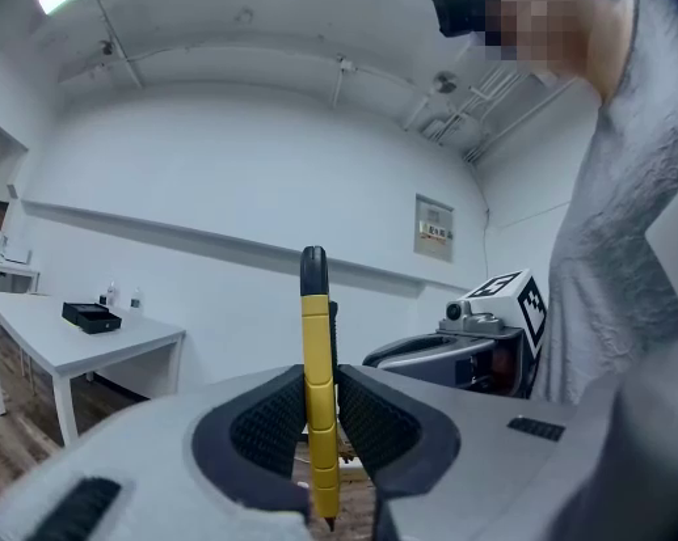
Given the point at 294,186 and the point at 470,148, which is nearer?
the point at 294,186

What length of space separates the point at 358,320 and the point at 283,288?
60.9cm

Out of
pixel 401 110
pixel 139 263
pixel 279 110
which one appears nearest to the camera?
pixel 139 263

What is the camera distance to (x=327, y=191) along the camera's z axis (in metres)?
1.400

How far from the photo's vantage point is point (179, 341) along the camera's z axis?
108.0 centimetres

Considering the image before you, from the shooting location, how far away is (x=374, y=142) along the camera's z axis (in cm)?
159.9

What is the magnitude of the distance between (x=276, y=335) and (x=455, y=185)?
7.117 ft

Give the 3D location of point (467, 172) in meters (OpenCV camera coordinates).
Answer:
(1.451, -1.090, 1.905)

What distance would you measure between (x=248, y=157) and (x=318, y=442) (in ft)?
5.469

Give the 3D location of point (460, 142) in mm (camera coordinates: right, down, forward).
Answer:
(1365, -1403, 1799)

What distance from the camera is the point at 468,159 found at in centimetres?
192.4

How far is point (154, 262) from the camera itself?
1143 mm

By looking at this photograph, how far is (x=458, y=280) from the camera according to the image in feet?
5.401

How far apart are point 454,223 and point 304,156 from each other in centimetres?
144.6

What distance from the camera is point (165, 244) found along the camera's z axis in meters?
1.181

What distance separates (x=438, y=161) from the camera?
1790mm

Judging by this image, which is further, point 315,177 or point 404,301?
point 404,301

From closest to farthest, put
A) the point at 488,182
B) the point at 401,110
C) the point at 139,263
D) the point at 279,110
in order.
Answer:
the point at 139,263
the point at 279,110
the point at 401,110
the point at 488,182

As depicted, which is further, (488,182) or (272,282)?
(488,182)

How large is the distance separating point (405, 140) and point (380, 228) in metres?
1.041

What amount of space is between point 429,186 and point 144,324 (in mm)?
2521

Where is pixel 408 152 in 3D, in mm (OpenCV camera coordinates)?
(675, -1117, 1690)

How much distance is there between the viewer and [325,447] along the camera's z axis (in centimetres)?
8.4
